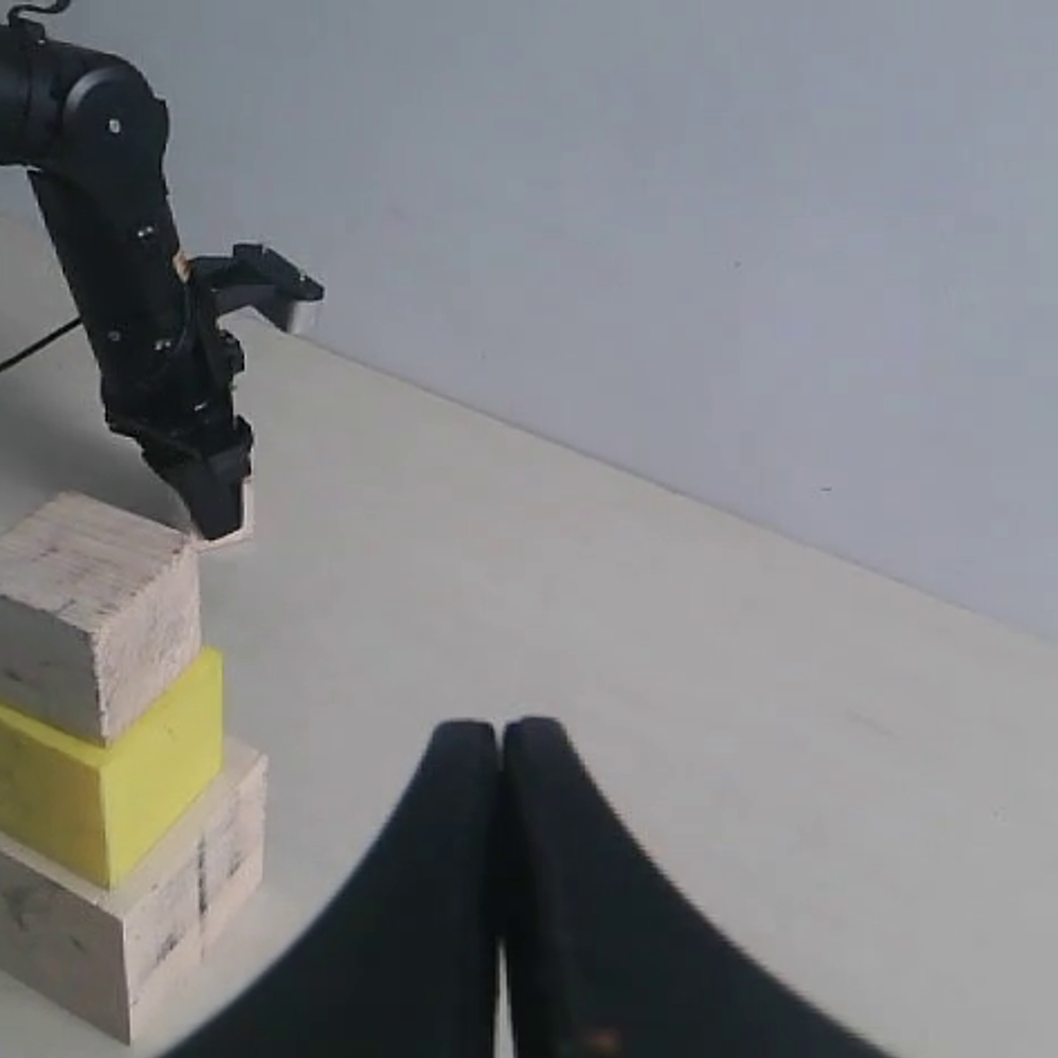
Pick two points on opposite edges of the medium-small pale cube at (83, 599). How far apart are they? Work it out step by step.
Physical size: about 6.7 cm
Endpoints: (29, 714), (125, 512)
Apparent size = sqrt((125 - 29)^2 + (714 - 512)^2) = 224 px
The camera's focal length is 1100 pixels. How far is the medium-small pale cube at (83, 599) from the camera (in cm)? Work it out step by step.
Distance = focal length * physical size / apparent size = 1100 * 6.7 / 224 = 32.9 cm
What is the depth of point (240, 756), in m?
0.414
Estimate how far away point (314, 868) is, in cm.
47.1
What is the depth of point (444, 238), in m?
0.762
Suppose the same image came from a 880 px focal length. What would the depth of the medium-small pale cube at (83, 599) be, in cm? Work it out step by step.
Distance = focal length * physical size / apparent size = 880 * 6.7 / 224 = 26.3 cm
